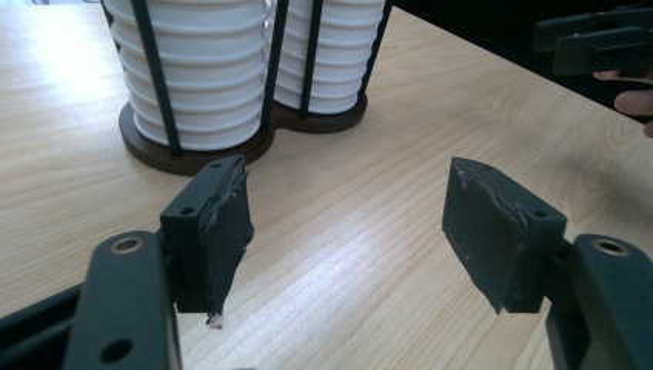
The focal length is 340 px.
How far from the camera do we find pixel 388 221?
0.22 m

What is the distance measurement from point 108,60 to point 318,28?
20.2cm

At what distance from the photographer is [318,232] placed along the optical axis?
20.3cm

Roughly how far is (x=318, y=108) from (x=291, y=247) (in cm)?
12.4

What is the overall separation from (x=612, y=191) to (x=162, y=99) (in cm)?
37.1

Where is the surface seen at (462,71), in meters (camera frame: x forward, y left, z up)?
(0.439, -0.180, 0.150)

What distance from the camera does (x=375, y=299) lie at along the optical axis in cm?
17.8

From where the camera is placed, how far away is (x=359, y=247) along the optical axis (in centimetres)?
20.0

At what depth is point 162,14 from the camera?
6.19 inches

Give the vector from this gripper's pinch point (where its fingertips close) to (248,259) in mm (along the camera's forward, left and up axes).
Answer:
(73, 47, -45)

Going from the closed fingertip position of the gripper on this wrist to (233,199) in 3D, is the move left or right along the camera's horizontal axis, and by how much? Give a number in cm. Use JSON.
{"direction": "left", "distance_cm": 3.0}

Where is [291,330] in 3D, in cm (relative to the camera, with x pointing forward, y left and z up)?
(15.8, 1.6, -6.9)

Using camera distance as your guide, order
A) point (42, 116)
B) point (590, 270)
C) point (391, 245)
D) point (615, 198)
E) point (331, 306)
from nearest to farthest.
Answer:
point (590, 270) < point (331, 306) < point (391, 245) < point (42, 116) < point (615, 198)

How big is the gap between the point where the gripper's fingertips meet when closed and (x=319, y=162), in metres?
0.14

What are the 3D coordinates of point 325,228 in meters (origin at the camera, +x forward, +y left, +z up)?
(0.206, 0.000, -0.027)

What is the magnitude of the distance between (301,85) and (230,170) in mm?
175

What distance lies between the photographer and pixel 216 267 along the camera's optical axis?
0.08 meters

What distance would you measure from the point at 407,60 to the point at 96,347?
1.454 ft

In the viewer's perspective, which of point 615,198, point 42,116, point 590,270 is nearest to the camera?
point 590,270

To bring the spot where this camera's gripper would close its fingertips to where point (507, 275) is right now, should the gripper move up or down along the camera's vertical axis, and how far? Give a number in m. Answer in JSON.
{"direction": "down", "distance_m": 0.026}

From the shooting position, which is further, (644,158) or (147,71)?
(644,158)

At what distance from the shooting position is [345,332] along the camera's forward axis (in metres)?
0.16

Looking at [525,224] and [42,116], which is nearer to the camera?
[525,224]

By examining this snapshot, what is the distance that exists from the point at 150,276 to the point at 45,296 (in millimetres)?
130

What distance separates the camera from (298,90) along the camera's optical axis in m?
0.26

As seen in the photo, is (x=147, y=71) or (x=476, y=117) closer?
(x=147, y=71)

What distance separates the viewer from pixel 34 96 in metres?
0.24
